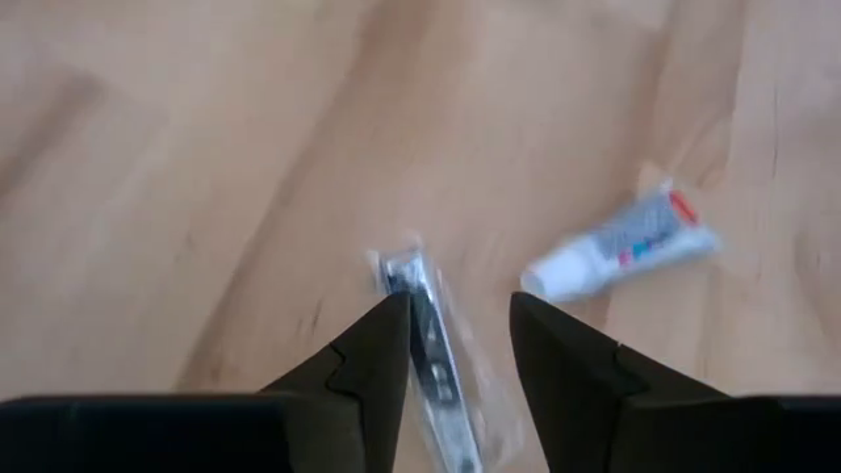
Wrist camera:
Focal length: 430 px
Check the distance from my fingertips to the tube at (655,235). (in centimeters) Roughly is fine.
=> 10 cm
